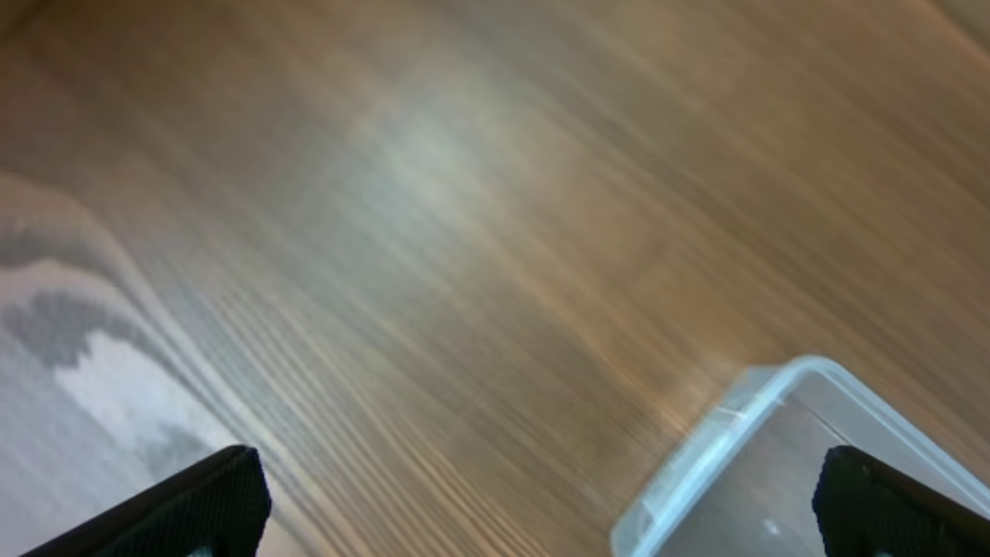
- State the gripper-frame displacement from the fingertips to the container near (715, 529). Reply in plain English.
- It needs 11.8 centimeters right, 27.2 centimeters down and 21.5 centimeters forward.
